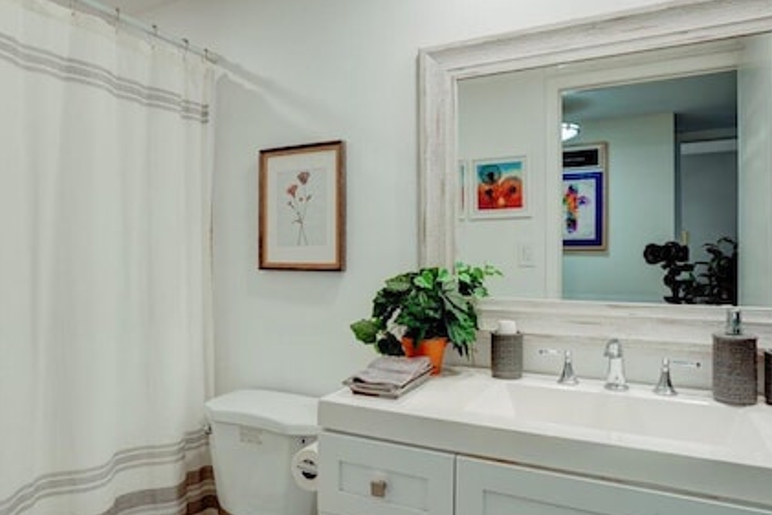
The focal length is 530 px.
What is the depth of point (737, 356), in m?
1.17
